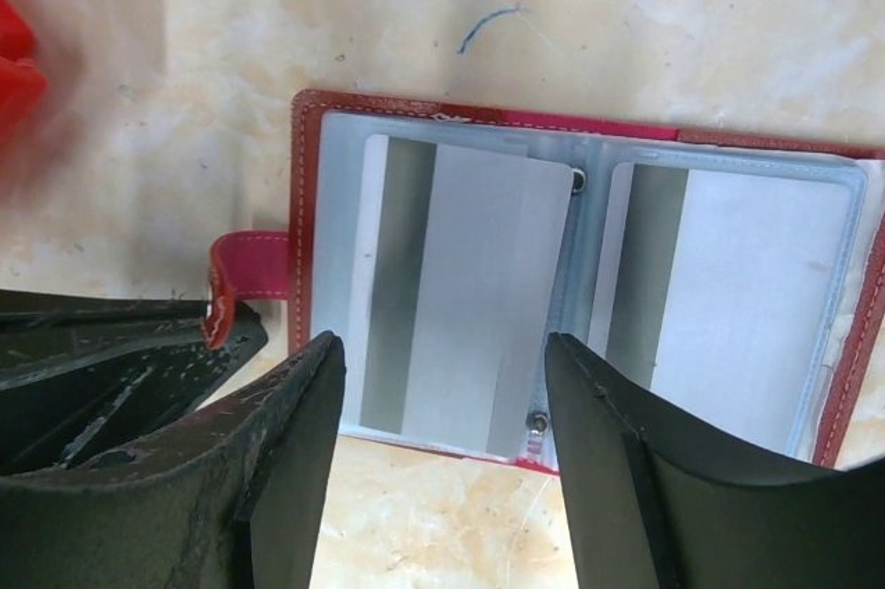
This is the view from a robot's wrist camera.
[INFO] the card holder near (x=498, y=227) offset from gripper (L/R): right 0.5 inches
[INFO] end effector to the card holder near (x=498, y=227) axial: 1.1 inches
